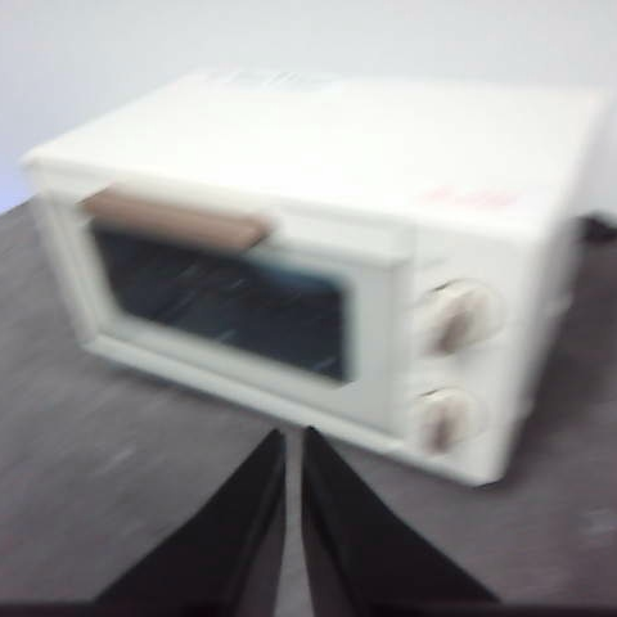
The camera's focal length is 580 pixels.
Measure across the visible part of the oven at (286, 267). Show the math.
Actual size ≈ 27.6 cm
Edges: (256, 408), (328, 79)
Apparent size = √((328 - 256)² + (408 - 79)²) = 337 px
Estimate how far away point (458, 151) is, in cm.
34.2
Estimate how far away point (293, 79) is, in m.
0.507
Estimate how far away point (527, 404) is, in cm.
45.0
